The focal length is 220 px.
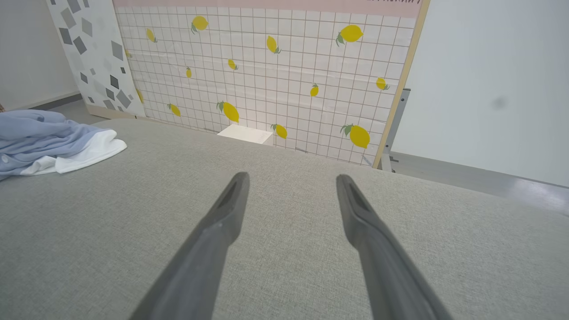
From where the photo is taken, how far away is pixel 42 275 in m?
0.212

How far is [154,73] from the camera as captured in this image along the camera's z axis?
106.5cm

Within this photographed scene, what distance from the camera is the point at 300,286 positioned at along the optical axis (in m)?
0.214

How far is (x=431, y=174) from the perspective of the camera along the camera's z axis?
1037 mm

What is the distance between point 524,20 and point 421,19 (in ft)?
1.290

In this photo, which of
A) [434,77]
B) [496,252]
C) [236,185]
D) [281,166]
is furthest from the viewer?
[434,77]

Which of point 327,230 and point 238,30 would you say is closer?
point 327,230

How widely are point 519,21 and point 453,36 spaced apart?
0.196 metres

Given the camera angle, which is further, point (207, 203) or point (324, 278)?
point (207, 203)

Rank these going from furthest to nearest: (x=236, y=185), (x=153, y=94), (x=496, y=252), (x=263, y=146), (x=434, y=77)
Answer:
(x=153, y=94) > (x=434, y=77) > (x=263, y=146) > (x=496, y=252) > (x=236, y=185)

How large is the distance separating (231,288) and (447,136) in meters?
1.072

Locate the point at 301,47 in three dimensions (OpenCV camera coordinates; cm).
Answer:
(6.2, -40.3, 78.5)

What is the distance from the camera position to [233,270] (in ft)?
0.736

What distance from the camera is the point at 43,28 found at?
1.366 m

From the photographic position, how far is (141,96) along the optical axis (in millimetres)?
1178

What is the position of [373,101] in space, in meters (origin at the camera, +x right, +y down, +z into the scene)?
(0.322, -0.211, 0.794)

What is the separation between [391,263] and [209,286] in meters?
0.054

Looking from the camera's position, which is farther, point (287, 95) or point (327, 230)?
point (287, 95)

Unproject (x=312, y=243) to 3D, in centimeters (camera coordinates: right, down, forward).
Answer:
(3.3, 9.7, 25.6)

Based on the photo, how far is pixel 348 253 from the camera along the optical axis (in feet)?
0.810

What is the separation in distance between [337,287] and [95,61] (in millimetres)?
1582

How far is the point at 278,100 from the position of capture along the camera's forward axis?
0.918 meters

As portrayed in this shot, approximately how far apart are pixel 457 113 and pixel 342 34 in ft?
1.915
